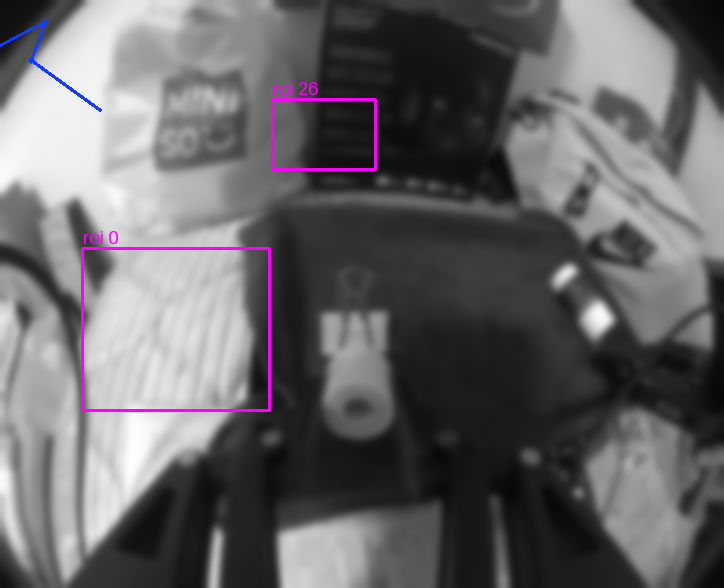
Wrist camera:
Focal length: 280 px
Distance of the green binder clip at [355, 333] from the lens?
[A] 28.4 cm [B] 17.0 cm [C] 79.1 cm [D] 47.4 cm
[B] 17.0 cm
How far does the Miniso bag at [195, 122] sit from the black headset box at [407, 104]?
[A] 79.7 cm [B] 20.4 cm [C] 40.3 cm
[B] 20.4 cm
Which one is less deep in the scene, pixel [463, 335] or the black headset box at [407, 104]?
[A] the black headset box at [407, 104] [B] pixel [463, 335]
[B] pixel [463, 335]
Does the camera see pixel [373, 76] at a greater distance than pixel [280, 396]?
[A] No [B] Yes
[B] Yes
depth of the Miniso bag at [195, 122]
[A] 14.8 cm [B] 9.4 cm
[A] 14.8 cm
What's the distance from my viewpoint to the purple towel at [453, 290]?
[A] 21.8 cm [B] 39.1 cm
[A] 21.8 cm
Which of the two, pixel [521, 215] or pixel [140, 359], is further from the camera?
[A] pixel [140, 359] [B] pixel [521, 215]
[B] pixel [521, 215]
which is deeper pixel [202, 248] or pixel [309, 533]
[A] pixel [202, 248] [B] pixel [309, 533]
[A] pixel [202, 248]
